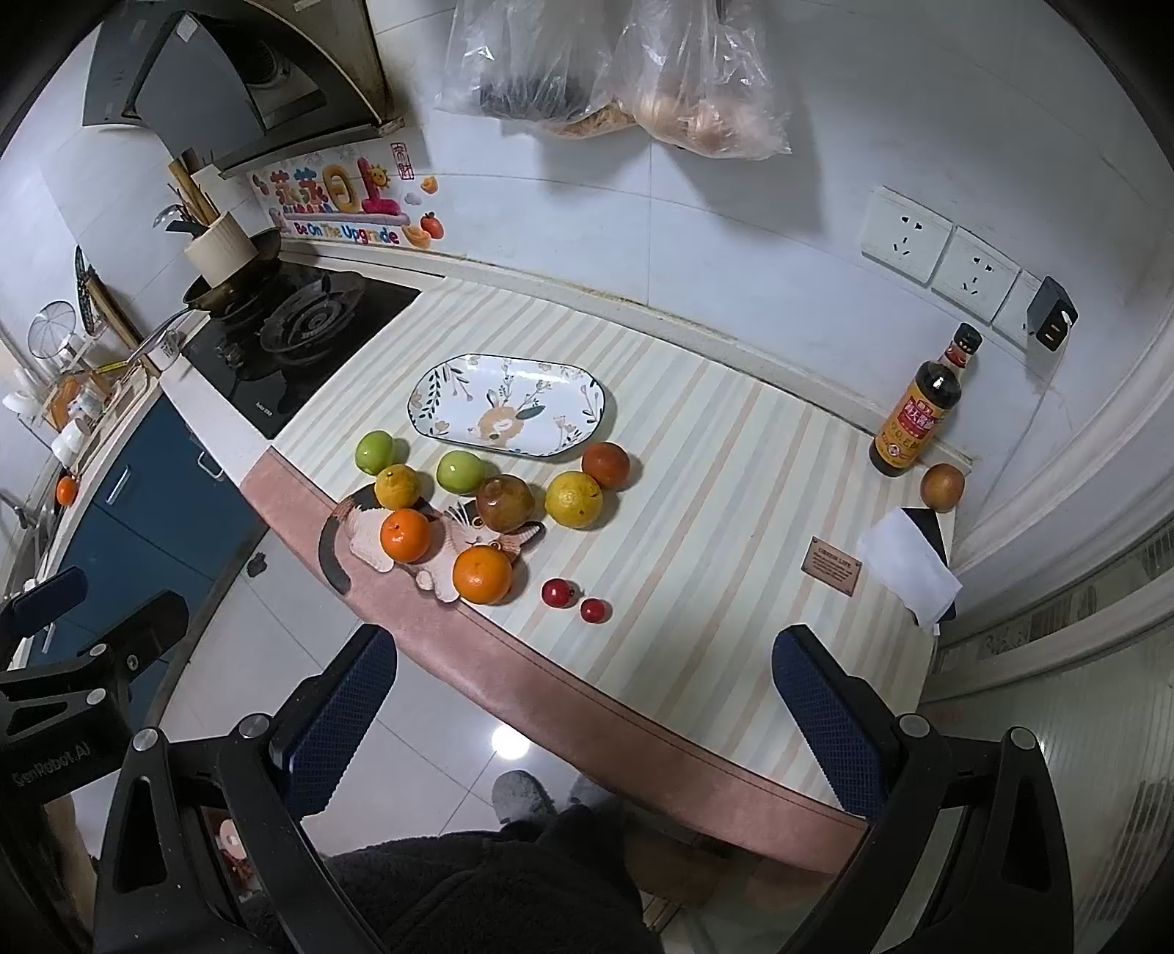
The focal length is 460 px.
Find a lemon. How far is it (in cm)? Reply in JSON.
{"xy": [572, 494], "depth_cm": 47.6}
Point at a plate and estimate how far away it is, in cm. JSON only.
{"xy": [511, 405], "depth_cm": 60.6}
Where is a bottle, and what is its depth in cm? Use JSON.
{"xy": [935, 389], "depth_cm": 38.5}
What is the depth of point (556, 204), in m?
0.552
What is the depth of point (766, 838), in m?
0.336
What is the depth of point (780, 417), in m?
0.579
